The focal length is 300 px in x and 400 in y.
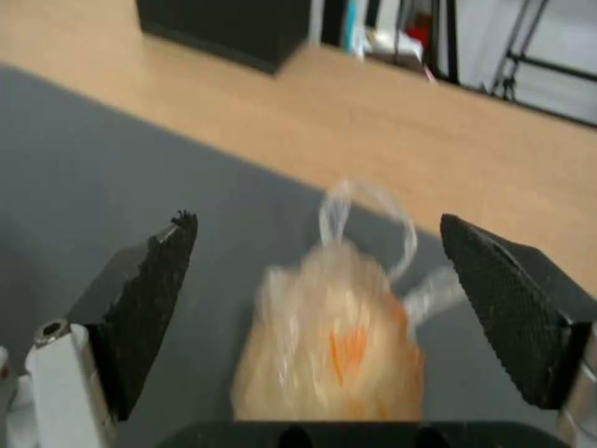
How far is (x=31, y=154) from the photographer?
246 millimetres

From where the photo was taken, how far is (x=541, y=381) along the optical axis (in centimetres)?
7.7

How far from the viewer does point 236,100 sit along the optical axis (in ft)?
1.086

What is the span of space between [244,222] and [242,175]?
4.4 cm

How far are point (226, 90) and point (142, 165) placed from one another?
12.8 centimetres

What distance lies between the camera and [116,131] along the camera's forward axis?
0.900ft

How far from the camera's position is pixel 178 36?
395 mm

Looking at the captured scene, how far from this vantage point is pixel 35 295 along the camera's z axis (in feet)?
0.568

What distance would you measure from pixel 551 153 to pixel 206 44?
40.8 centimetres

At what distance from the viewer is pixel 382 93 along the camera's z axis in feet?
1.220

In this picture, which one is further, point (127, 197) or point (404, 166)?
point (404, 166)

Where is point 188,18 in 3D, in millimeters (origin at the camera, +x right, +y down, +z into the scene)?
(-140, -190, 377)

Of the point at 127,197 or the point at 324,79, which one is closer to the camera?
the point at 127,197

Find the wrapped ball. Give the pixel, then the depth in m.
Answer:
(336,348), 0.104 m

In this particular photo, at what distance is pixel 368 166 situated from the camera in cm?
27.7

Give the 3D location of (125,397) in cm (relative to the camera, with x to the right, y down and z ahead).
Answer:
(-4.4, 3.3, 7.6)

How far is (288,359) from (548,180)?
31.0 centimetres

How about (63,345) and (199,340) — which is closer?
(63,345)
